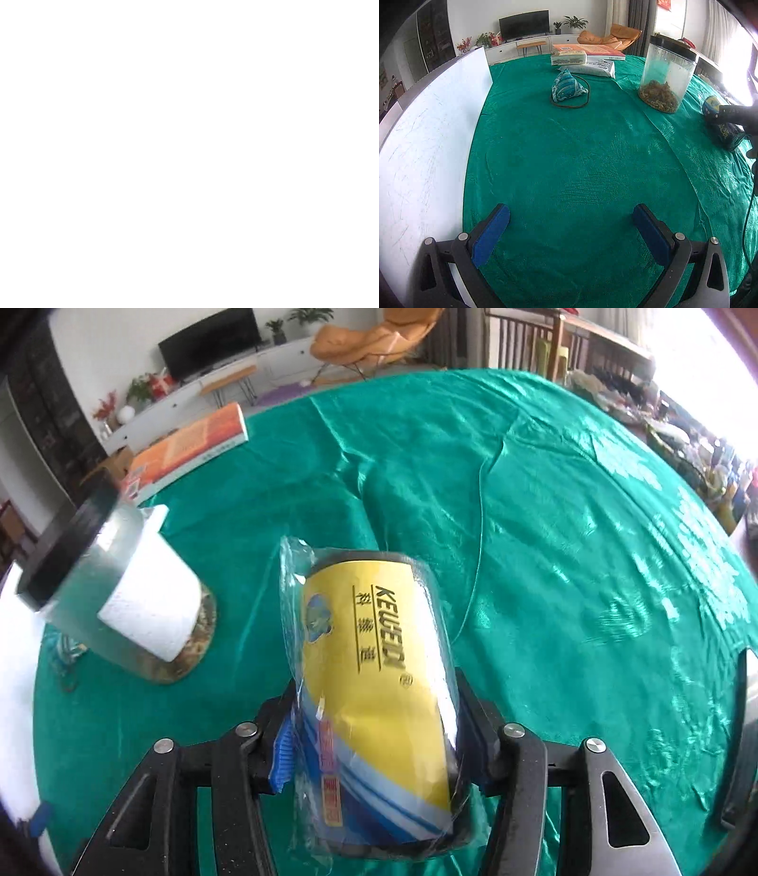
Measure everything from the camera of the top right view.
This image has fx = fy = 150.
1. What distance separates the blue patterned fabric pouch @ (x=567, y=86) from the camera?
About 18.7 cm from the camera.
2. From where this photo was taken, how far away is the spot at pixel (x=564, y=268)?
That's 8.9 cm.
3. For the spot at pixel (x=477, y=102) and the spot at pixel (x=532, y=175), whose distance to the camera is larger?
I think the spot at pixel (x=477, y=102).
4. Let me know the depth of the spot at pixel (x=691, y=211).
About 10.8 cm.
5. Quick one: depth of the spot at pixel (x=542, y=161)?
The depth is 14.4 cm.
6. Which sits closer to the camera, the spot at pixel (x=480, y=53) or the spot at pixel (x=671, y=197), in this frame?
The spot at pixel (x=671, y=197), it seems.
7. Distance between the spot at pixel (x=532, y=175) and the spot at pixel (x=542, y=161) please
1.8 cm
